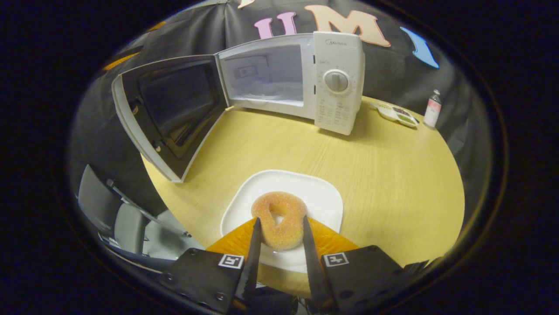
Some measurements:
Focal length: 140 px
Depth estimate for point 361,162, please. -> 233 millimetres
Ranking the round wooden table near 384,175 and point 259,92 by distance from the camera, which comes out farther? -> point 259,92
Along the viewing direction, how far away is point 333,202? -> 183 millimetres
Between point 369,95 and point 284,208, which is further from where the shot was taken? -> point 369,95
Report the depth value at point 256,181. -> 224 millimetres
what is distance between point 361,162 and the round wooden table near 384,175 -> 54 millimetres
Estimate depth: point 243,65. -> 321 millimetres
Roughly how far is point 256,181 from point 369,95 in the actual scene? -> 695 millimetres
